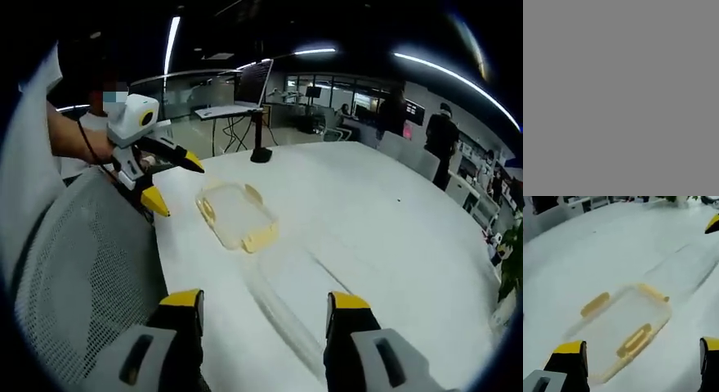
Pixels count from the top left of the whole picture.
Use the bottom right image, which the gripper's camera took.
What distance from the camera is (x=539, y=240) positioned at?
2.481 feet

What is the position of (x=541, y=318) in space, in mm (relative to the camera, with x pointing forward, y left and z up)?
(277, 187, -60)

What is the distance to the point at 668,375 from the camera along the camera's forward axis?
0.505 feet

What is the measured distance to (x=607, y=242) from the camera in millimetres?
452

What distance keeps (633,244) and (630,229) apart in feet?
0.44

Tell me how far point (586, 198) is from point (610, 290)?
2.90 m

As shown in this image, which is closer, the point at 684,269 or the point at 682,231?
the point at 684,269

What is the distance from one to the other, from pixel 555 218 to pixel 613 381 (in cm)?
111.9

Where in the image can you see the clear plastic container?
(620, 325)

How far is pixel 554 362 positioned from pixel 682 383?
0.15 metres

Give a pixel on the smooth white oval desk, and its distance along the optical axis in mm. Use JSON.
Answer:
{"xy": [594, 258], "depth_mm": 397}

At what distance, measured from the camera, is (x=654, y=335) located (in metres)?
0.20

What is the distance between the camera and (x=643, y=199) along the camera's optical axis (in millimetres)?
863

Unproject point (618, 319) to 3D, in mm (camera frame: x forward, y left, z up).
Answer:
(236, 6, -44)

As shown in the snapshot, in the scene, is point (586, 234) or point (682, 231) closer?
point (682, 231)

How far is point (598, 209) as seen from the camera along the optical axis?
975 millimetres

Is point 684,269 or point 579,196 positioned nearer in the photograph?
point 684,269

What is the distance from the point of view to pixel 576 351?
95mm

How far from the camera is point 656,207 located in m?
0.72
